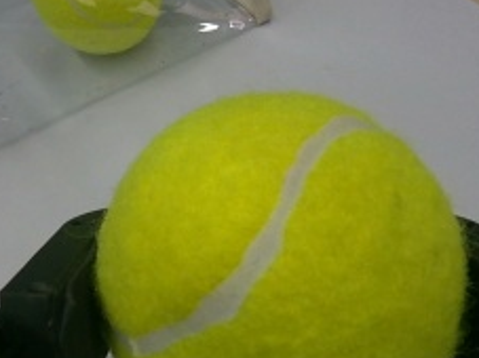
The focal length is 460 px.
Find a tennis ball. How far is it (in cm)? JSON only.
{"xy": [281, 260], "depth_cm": 6.0}
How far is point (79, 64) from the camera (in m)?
0.26
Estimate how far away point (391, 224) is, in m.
0.06
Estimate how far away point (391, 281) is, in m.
0.06
